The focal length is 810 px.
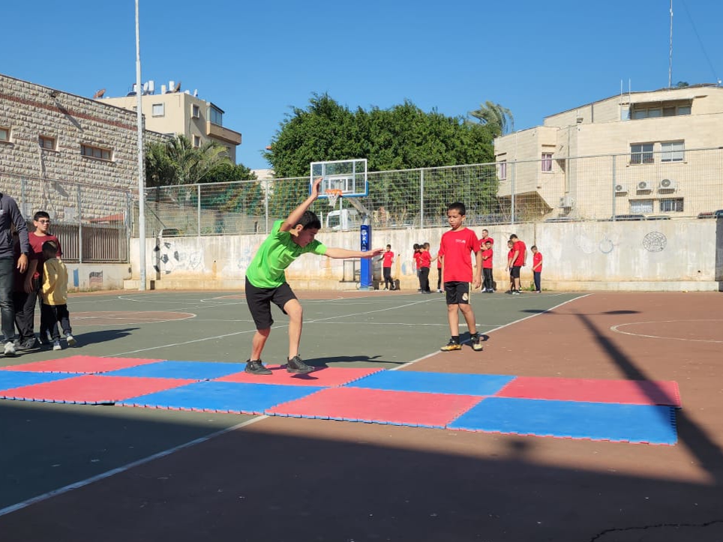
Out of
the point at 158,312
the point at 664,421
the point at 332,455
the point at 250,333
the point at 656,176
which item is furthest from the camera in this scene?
the point at 656,176

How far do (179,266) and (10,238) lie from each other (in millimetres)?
24981

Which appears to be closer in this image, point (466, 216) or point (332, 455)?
point (332, 455)

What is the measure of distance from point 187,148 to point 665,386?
135 ft

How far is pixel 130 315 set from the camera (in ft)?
58.6

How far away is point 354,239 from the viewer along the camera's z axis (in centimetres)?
3209

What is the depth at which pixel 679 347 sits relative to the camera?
1080cm

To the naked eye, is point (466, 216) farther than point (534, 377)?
Yes

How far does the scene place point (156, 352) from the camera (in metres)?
10.5

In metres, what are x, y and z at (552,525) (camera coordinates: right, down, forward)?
(0.86, 1.16, 3.77)

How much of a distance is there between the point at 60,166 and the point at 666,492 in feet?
123

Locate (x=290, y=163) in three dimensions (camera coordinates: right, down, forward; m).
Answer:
(-4.48, -6.78, 50.81)

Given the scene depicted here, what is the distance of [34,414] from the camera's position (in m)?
6.31

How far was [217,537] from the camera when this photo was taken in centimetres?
355

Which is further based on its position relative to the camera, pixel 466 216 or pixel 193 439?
pixel 466 216

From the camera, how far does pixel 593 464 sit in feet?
16.2

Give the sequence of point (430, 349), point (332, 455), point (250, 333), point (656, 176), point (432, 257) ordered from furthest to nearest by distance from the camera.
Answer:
point (656, 176) > point (432, 257) > point (250, 333) > point (430, 349) > point (332, 455)

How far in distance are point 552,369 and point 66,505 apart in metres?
6.08

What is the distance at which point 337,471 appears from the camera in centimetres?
470

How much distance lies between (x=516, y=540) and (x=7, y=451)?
3326 millimetres

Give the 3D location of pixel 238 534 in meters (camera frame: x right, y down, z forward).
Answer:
(-0.55, 1.19, 3.58)

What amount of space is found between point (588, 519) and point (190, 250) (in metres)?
31.6

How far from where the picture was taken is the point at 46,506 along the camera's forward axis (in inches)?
156
